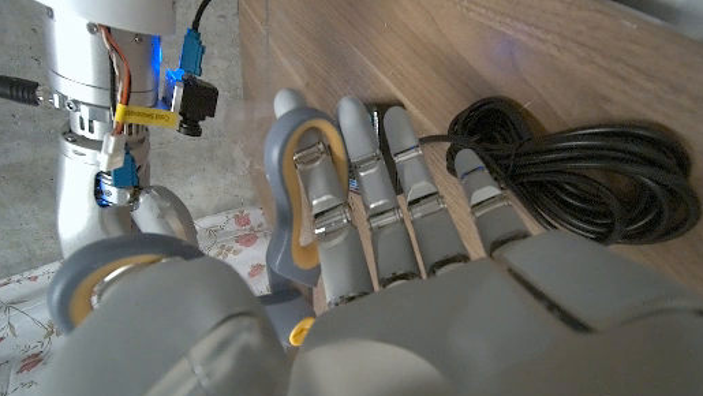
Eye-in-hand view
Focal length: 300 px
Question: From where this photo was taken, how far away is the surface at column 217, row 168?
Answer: About 101.3 centimetres from the camera.

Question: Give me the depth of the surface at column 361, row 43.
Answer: The camera is 33.3 centimetres from the surface at column 361, row 43.

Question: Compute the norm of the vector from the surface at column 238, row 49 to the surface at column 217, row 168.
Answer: Best guess: 36.7 centimetres.

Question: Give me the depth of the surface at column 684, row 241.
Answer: 14.1 centimetres.

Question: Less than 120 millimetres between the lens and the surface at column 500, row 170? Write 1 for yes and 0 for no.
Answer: 0

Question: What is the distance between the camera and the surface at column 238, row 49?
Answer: It's about 80.7 centimetres away.

